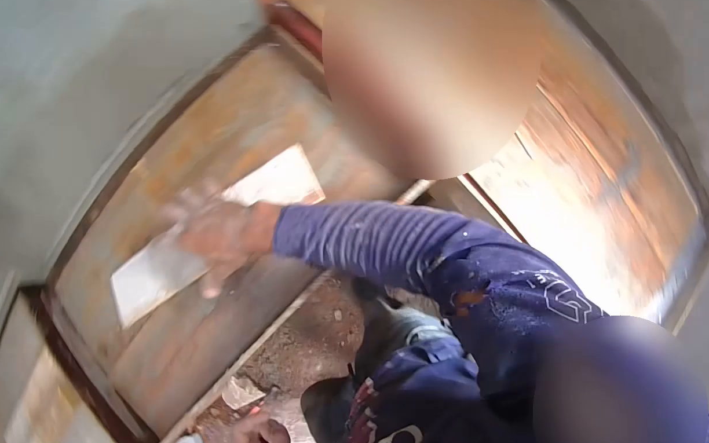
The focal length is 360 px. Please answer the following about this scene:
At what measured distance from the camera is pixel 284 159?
574 millimetres

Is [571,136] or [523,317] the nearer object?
[523,317]

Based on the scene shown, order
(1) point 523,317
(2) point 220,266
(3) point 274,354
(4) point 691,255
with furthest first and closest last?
(3) point 274,354
(4) point 691,255
(2) point 220,266
(1) point 523,317

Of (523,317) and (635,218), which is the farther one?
(635,218)

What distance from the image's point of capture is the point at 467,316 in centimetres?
24.9

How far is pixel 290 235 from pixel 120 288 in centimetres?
48.0

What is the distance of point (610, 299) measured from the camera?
539 millimetres

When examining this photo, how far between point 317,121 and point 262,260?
0.28 metres

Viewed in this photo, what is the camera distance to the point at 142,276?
1.934ft

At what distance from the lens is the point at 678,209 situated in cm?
55.1

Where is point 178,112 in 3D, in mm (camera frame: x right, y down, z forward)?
(-369, -228, 649)

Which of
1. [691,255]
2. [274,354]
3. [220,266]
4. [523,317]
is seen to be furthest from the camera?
[274,354]

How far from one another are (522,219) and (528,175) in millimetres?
80

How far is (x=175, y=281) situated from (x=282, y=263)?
20.3cm

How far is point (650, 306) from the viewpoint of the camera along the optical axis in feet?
1.75

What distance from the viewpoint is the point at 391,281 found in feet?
1.10

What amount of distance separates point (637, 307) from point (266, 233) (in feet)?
2.28

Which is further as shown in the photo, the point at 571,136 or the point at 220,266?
the point at 571,136

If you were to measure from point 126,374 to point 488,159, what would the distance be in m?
0.84

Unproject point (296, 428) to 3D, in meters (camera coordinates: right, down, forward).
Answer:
(-0.267, 0.860, 1.299)

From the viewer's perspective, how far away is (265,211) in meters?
0.40

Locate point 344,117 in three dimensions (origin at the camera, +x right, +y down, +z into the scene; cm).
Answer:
(-2.1, -19.4, 64.9)

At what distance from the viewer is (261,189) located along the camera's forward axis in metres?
0.56
